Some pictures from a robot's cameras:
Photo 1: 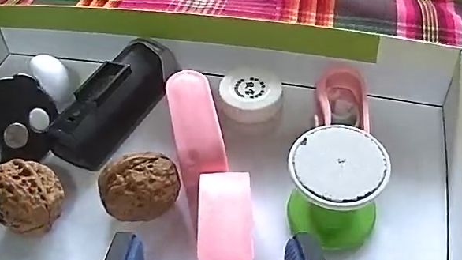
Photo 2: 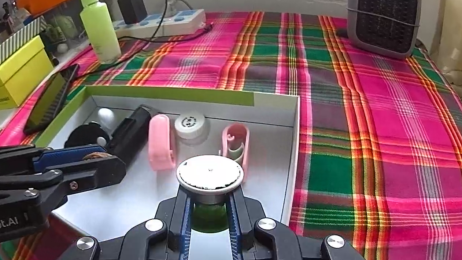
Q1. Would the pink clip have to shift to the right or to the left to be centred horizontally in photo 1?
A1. left

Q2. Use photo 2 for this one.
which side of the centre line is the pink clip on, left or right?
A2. left

